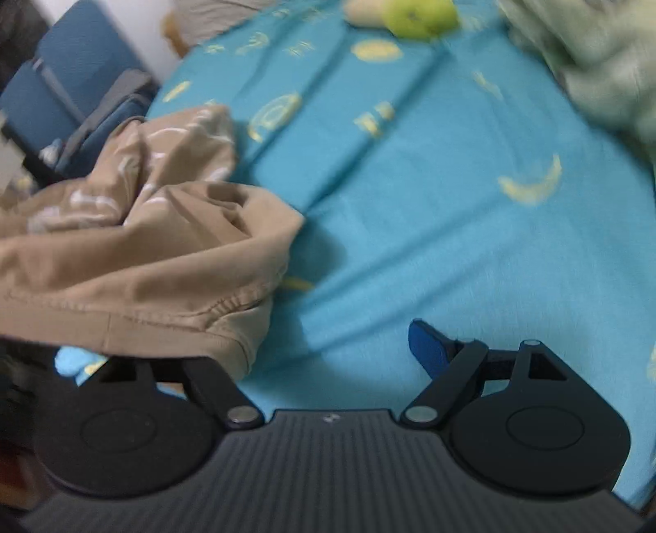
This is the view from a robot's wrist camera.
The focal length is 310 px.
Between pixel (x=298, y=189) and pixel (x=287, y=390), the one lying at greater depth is pixel (x=298, y=189).
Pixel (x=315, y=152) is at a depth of 25.8 cm.
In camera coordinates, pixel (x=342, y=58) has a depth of 36.0 cm.
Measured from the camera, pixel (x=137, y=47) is 74.2 cm away.
